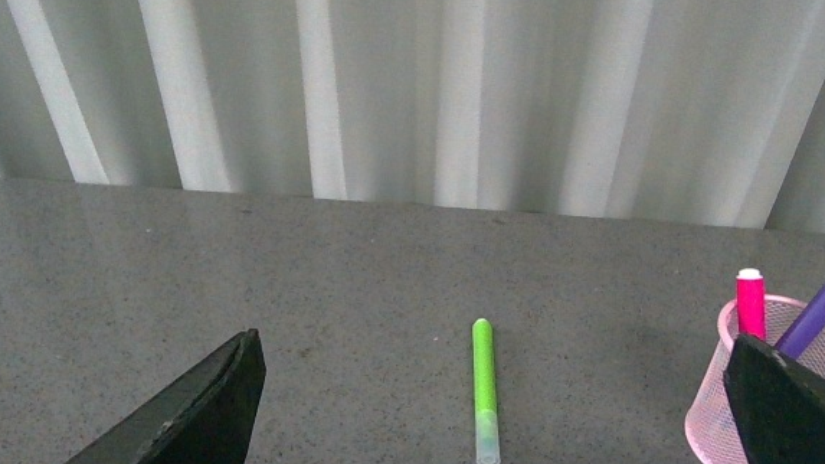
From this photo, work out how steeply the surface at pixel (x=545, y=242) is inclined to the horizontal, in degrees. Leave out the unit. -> 0
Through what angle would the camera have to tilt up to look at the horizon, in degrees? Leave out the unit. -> 31
